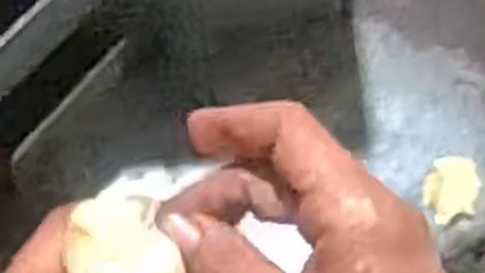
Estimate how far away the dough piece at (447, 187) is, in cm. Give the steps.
Opposite edges: (447, 156), (447, 226)
Physical size: about 4.6 cm
Apparent size = 226 - 156 = 70 px
Focal length: about 1100 px
Distance = focal length * physical size / apparent size = 1100 * 4.6 / 70 = 72.3 cm
